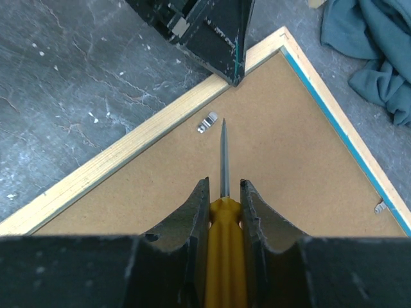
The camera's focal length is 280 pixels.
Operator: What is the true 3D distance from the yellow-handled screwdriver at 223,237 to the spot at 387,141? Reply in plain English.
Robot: A straight line from the yellow-handled screwdriver at 223,237 to the spot at 387,141 would be 0.288 m long.
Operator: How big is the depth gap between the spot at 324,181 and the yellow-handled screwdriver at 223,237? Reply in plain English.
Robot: The spot at 324,181 is farther from the camera than the yellow-handled screwdriver at 223,237 by 0.154 m.
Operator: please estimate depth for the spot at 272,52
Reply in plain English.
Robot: Measured from the camera, the spot at 272,52 is 0.247 m away.
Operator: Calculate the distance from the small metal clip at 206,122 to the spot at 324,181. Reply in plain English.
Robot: The vector from the small metal clip at 206,122 to the spot at 324,181 has a length of 0.128 m.
